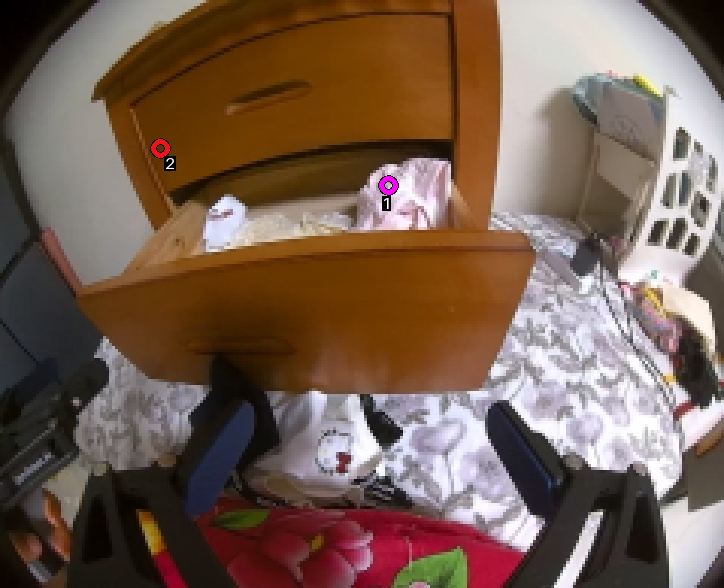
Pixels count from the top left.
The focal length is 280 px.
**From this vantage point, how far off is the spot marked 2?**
about 23 cm

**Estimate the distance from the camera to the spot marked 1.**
about 25 cm

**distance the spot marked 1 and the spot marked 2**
about 30 cm

